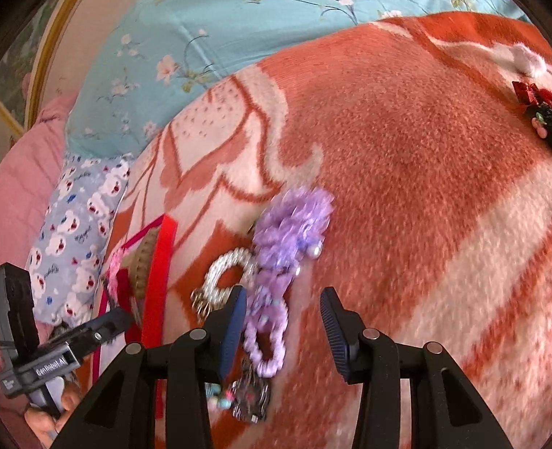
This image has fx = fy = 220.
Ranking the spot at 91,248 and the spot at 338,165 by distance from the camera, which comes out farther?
spot at 91,248

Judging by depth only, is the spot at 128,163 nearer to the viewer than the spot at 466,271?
Nope.

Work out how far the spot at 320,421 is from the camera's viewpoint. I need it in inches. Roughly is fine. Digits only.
4

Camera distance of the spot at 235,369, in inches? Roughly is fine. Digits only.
7

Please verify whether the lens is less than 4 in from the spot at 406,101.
Nope.

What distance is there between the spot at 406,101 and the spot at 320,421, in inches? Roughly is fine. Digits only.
11

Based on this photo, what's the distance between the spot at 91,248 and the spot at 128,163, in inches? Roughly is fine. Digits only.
11

